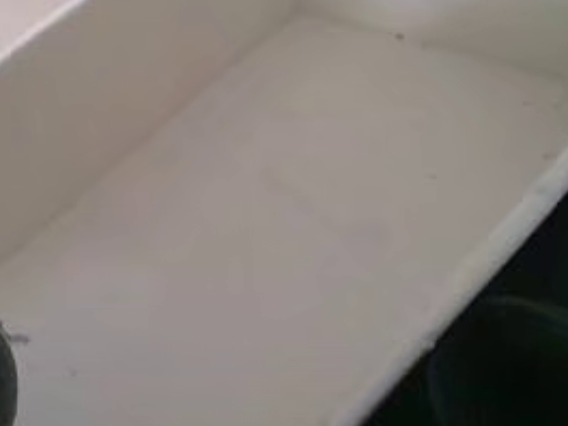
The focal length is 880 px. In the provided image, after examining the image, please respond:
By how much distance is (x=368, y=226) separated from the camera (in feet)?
0.48

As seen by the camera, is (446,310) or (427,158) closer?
(446,310)

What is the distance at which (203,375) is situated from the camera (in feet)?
0.40

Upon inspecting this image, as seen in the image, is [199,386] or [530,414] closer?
[530,414]

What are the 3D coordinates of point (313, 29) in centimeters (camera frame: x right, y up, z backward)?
(0.5, 3.5, -17.8)

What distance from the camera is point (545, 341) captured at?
0.278ft

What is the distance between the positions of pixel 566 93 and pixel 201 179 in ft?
0.22

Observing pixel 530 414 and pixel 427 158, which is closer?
pixel 530 414

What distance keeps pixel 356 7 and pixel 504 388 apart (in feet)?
0.34

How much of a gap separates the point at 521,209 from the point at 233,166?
5.4 cm

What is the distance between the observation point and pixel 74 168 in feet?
0.45

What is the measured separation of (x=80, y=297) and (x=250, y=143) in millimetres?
44

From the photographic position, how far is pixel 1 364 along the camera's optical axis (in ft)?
0.29

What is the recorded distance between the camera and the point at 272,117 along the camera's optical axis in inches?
6.32

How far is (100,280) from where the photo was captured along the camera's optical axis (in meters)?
0.13

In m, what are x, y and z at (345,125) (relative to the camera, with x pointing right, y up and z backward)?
(0.010, 0.015, -0.161)

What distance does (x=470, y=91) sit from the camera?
164mm

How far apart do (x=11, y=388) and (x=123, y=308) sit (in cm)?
3.6

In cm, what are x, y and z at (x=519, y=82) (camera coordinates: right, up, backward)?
(4.1, 2.2, -16.6)

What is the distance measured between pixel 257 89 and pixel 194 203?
0.097 ft

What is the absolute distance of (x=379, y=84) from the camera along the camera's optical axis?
0.17 m
